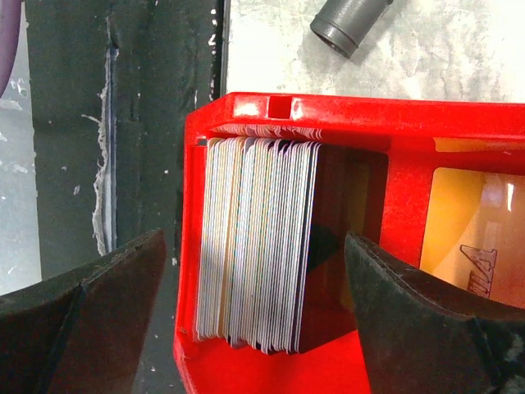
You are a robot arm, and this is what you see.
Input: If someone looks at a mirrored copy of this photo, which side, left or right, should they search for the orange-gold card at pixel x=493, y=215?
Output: Left.
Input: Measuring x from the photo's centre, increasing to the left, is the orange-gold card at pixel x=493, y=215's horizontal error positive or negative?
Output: Negative.
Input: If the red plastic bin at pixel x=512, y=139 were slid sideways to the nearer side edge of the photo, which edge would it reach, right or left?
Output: Right.
